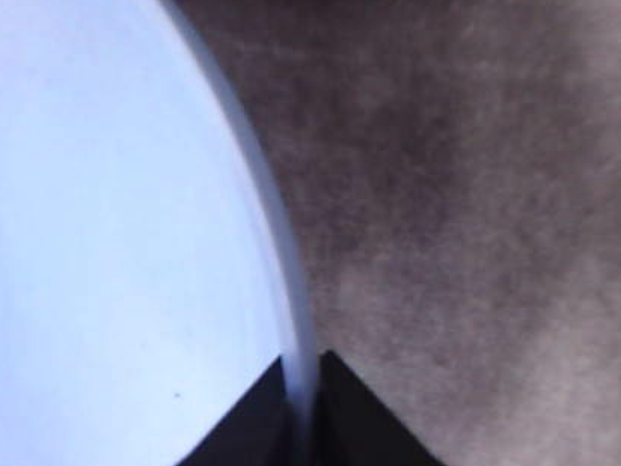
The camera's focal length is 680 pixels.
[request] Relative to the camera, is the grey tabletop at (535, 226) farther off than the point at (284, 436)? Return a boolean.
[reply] True
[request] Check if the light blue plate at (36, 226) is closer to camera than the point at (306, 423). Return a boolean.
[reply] False
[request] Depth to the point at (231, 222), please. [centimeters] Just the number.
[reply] 13
